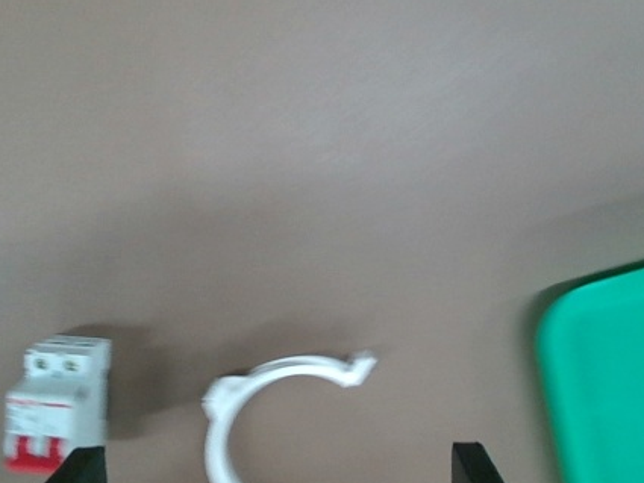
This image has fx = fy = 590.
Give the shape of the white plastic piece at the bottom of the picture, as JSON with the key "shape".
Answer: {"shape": "curved arc"}
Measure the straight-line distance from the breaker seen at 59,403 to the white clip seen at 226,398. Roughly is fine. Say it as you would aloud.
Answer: four inches
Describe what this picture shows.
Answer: Between two dark gripper tips at the bottom edge, a curved white plastic piece lies on a brownish-grey surface, with a white and red circuit breaker to the left and part of a green object to the right.
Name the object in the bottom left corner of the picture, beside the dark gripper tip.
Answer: A circuit breaker
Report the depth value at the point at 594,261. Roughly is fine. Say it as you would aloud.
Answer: sixteen inches
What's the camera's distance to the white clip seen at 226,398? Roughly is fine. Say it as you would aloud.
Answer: fifteen inches
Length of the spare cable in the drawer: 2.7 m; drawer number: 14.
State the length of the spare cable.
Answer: The spare cable is 2.7 m long.
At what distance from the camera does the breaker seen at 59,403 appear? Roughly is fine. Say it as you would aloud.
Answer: thirteen inches
